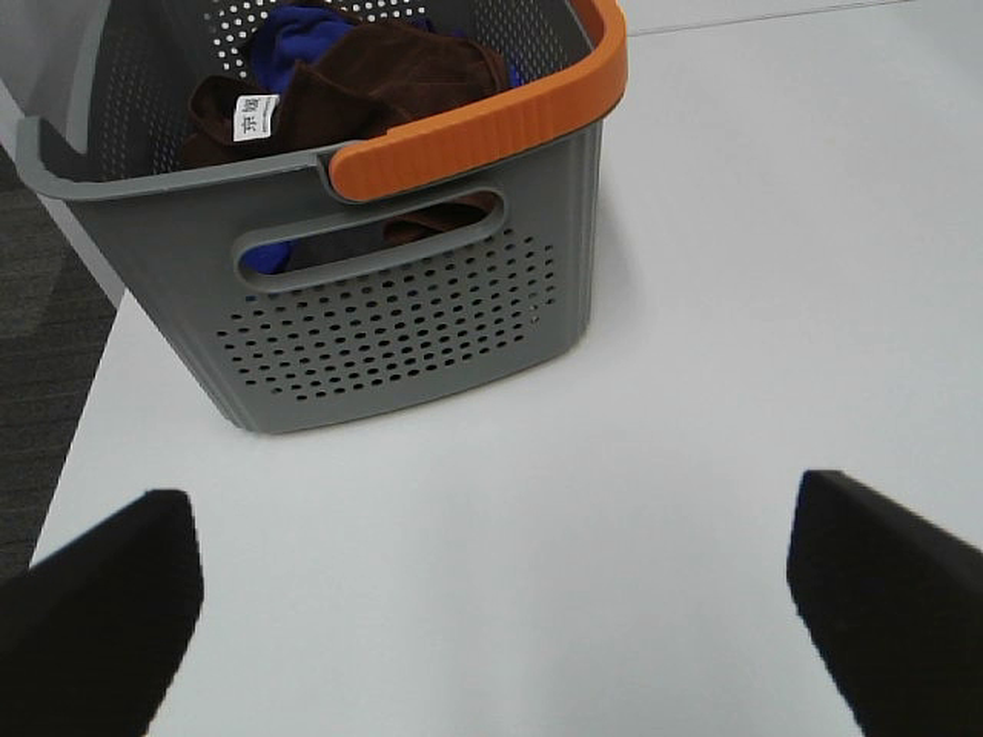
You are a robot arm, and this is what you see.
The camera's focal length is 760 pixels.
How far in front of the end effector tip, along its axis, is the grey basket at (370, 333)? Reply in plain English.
Only counting the approach direction, the grey basket is forward of the fingertip plane by 10.1 in.

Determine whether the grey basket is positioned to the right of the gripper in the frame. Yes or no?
no

